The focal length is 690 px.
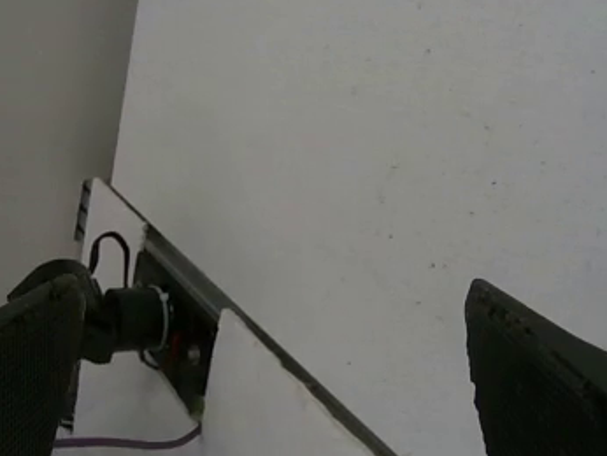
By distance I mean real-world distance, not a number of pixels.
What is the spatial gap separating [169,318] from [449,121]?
389 mm

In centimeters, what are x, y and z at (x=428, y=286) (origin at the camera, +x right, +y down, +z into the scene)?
(7.3, 3.4, 40.2)

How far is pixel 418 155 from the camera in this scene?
411mm

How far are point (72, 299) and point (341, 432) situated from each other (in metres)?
0.351

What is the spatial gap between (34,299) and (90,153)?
84.8cm

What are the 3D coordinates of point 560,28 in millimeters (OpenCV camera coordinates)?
(125, -97, 332)

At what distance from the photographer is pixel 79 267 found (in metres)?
0.650

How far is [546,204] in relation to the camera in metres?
0.336

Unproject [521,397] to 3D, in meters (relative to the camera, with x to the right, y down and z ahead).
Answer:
(0.035, 0.027, 0.110)

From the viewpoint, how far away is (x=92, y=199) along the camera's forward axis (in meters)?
0.914

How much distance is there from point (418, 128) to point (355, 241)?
90mm

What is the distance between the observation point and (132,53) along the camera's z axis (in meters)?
0.823

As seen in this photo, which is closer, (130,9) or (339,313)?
(339,313)

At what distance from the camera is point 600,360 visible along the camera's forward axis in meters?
0.098

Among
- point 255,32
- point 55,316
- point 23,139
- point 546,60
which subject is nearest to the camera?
point 55,316

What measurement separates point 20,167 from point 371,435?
0.639 meters

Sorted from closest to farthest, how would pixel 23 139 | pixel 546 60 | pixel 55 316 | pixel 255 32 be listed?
pixel 55 316 → pixel 546 60 → pixel 255 32 → pixel 23 139

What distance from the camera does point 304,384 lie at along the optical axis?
506mm

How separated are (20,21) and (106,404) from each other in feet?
1.576

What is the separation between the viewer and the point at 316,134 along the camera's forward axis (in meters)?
0.499

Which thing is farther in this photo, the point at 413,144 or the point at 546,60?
the point at 413,144

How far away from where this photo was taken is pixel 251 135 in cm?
57.8

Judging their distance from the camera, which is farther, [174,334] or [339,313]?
[174,334]
